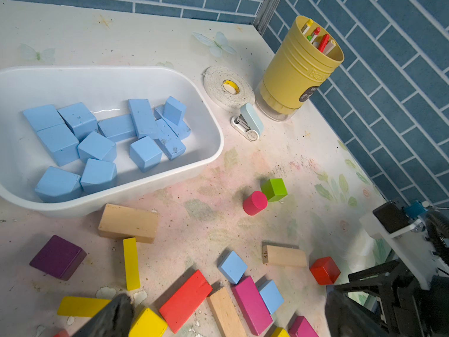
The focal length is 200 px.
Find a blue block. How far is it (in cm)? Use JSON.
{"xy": [59, 141], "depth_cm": 22.8}
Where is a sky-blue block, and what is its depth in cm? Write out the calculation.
Pixel: (232, 267)
Edges: (224, 259), (241, 276)
Apparent size = √((241 - 224)² + (276 - 259)²) = 24 px
Physical size ≈ 3.2 cm
Distance = focal length × physical size / apparent size = 200 × 3.2 / 24 = 26.7 cm
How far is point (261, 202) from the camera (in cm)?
31.4
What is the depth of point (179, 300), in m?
0.226
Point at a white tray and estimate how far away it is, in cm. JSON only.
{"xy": [12, 90], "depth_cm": 21.2}
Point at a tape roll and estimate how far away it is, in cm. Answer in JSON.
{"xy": [229, 90], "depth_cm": 44.6}
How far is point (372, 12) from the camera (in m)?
0.487
